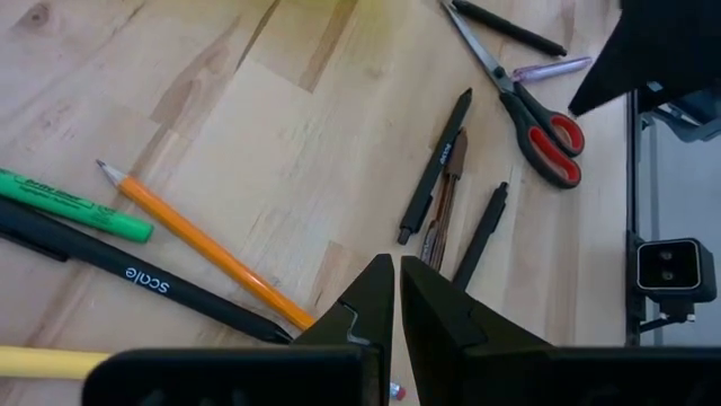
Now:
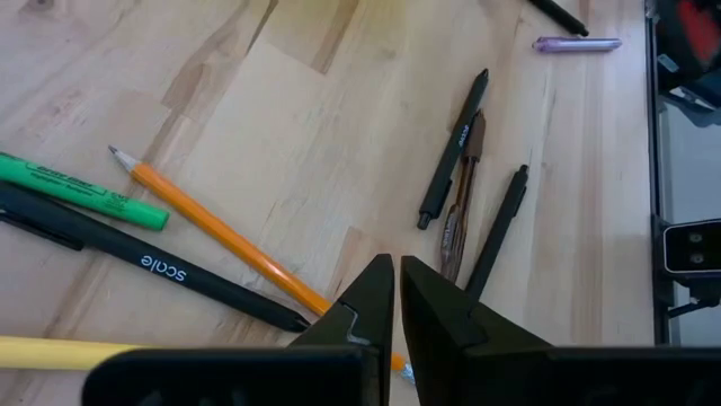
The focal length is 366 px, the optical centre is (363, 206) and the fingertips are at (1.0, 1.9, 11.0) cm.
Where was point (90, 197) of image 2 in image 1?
[77, 210]
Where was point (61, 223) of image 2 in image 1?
[48, 236]
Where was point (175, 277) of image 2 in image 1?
[158, 289]
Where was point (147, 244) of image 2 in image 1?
[131, 256]
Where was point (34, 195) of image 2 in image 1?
[21, 208]
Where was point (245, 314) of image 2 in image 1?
[225, 325]
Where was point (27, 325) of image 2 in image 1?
[11, 334]
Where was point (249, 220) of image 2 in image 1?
[232, 233]
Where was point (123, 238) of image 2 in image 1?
[108, 250]
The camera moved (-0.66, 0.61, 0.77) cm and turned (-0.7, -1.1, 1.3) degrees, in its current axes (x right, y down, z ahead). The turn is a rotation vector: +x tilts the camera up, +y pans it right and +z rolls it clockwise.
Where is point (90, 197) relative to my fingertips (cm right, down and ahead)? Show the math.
Same point in image 1: (77, 210)
Lens distortion: small
Corrected for the turn = (77, 210) rotated by (0.7, 1.1, -1.3) degrees = (88, 212)
Disparity in y = 212 - 197 = 15 px
Pixels from centre = 212 - 206 = 6 px
Depth = (focal length × move down - pixels from centre × move ahead) / disparity = (366 × 0.61 - 6 × 0.77) / 15 = (223.26 - 4.62) / 15 = 218.64 / 15 = 14.6 cm
Right of the camera ≈ -11.1 cm
Down from the camera ≈ -0.4 cm
From the fingertips = (right, down, depth) - fingertips = (-11.1, -0.4, 14.6) - (1.0, 1.9, 11.0) = (-12.1, -2.3, 3.6) cm
Between the fingers? no
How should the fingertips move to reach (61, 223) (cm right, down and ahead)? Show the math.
Same point in image 1: (48, 236)
Lens distortion: small
Corrected for the turn = (48, 236) rotated by (0.7, 1.1, -1.3) degrees = (61, 238)
Disparity in y = 238 - 223 = 15 px
Pixels from centre = 238 - 206 = 32 px
Depth = (focal length × move down - pixels from centre × move ahead) / disparity = (366 × 0.61 - 32 × 0.77) / 15 = (223.26 - 24.64) / 15 = 198.62 / 15 = 13.2 cm
Right of the camera ≈ -11.1 cm
Down from the camera ≈ 0.6 cm
From the fingertips = (right, down, depth) - fingertips = (-11.1, 0.6, 13.2) - (1.0, 1.9, 11.0) = (-12.1, -1.3, 2.2) cm
Between the fingers? no
